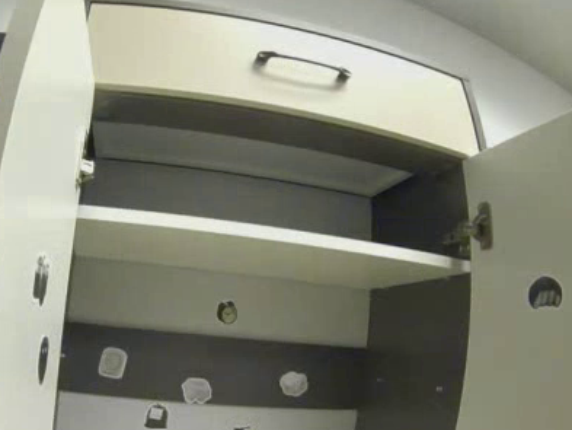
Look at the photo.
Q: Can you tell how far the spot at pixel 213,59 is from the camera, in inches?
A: About 12.4 inches.
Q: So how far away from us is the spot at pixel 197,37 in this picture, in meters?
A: About 0.318 meters.
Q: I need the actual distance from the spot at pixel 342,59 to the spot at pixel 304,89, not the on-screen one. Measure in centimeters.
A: About 5.3 centimeters.
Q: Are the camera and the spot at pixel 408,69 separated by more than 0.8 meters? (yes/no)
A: No.
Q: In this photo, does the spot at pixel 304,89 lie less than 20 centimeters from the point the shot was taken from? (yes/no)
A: No.
